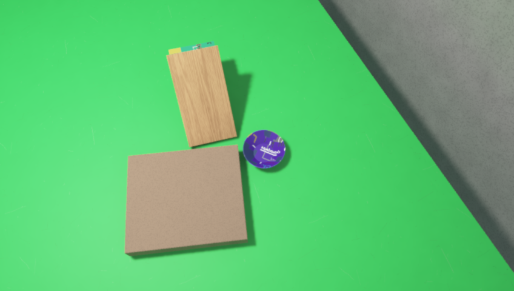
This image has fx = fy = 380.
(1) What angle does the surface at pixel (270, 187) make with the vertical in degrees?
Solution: 90
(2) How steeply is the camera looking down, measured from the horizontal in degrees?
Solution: 65
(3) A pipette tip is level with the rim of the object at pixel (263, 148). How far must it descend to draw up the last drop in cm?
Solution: 2.0
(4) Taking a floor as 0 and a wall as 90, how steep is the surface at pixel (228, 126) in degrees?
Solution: 41
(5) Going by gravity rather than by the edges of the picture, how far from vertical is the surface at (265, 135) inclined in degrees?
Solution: 44
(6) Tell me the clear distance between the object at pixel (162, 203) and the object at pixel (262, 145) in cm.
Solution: 0.8
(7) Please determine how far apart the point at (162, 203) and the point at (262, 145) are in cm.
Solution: 21.9
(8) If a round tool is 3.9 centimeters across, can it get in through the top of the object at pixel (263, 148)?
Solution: yes
